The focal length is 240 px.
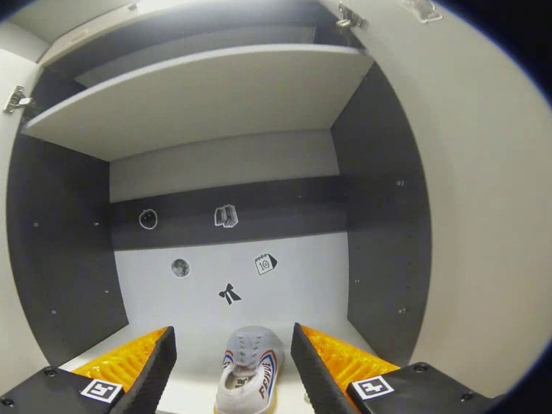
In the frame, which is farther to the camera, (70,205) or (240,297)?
(240,297)

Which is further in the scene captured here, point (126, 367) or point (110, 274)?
point (110, 274)

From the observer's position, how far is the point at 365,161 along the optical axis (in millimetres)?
318

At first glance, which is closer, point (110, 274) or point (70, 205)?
point (70, 205)

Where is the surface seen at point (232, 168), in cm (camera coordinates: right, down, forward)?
(-8.0, -8.3, 43.0)

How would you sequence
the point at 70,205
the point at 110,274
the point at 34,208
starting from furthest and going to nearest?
the point at 110,274, the point at 70,205, the point at 34,208

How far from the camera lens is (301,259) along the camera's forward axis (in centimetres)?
42.4

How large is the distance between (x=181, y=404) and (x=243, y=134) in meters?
0.502

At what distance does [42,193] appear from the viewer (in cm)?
21.7

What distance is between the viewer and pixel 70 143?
0.270m

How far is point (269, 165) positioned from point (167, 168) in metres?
0.199

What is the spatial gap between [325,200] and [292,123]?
171 millimetres

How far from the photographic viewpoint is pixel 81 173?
0.319 m

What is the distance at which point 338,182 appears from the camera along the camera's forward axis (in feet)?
1.443

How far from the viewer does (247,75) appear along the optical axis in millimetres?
242

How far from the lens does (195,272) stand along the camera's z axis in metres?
0.407

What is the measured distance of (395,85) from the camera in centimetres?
18.0

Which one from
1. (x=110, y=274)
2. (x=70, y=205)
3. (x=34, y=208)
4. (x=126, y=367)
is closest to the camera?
(x=126, y=367)

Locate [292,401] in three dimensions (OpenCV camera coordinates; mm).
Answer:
(36, 252, 183)

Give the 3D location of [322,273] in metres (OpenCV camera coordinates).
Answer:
(0.093, 0.140, 0.425)

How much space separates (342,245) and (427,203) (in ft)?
0.869

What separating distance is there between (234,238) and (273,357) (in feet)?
0.803

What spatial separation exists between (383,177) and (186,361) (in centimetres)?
41.7
